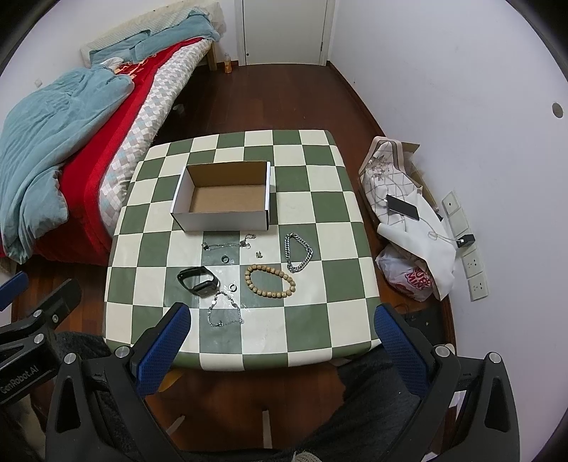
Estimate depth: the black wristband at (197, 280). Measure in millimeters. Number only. 383
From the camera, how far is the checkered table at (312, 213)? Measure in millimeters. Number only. 452
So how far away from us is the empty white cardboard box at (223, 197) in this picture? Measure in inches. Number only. 18.1
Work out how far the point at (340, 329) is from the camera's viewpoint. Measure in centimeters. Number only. 35.5
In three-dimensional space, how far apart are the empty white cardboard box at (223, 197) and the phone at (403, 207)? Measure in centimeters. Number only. 67.8
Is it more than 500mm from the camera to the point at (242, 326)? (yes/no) No.
